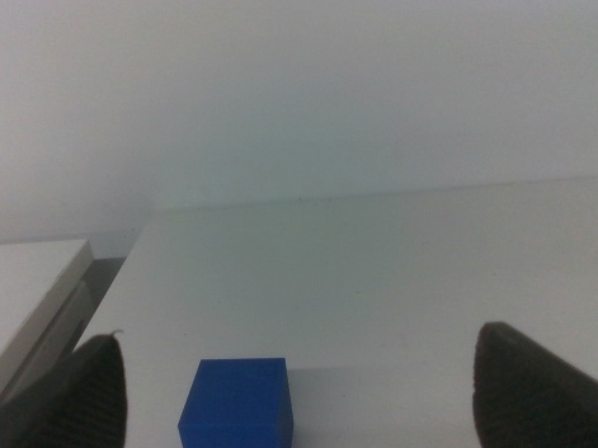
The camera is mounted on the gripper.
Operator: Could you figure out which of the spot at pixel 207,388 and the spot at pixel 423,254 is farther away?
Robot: the spot at pixel 423,254
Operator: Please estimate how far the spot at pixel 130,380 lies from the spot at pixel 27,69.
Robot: approx. 13.8 in
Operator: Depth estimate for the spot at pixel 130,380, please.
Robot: approx. 15.8 in
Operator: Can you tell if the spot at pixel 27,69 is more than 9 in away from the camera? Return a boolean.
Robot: true
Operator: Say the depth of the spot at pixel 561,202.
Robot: approx. 22.7 in
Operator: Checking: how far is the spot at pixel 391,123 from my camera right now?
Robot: approx. 23.4 in
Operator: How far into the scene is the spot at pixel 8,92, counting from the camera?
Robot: approx. 22.9 in
